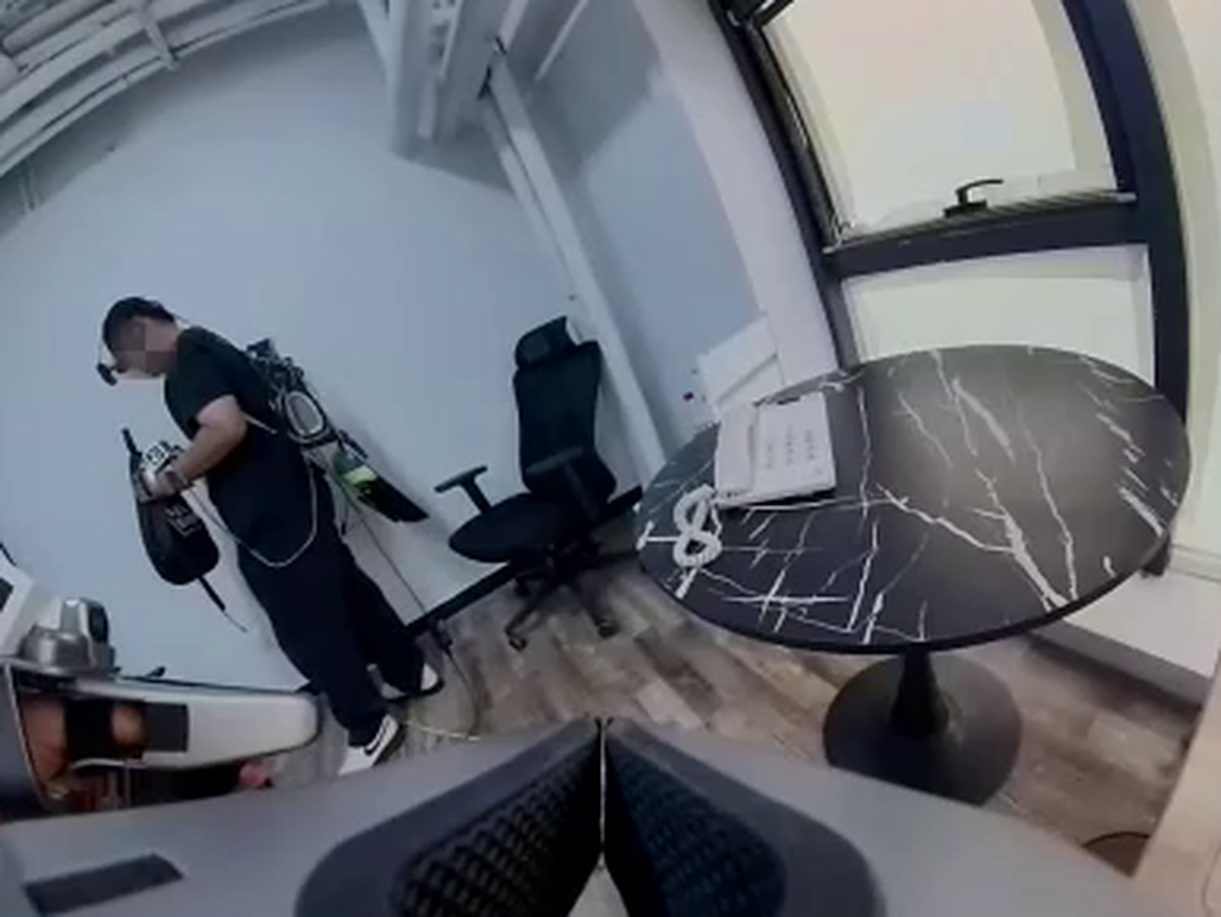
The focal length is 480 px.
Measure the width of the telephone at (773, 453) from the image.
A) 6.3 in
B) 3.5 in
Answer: A
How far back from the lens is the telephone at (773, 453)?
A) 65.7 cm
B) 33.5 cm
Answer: A
